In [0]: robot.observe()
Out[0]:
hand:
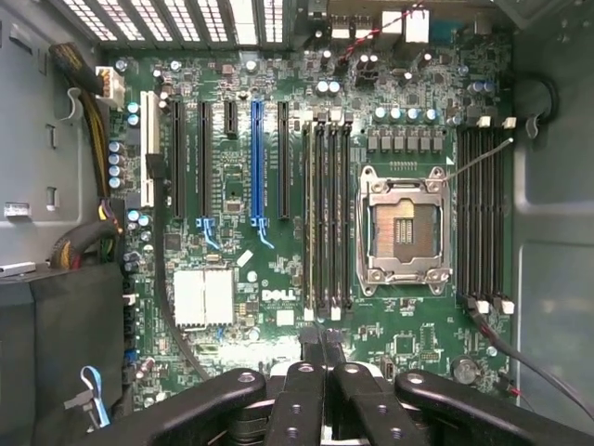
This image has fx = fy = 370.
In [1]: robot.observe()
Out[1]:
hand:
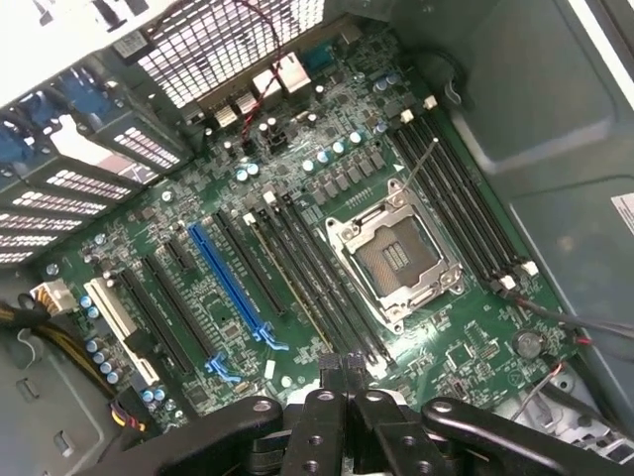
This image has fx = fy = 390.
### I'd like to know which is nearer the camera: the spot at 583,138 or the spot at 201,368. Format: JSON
{"result": "spot at 583,138"}

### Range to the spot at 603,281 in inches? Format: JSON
{"result_in": 9.7}

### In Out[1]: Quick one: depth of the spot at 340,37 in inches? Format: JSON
{"result_in": 10.9}

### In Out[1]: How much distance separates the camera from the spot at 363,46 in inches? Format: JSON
{"result_in": 11.7}

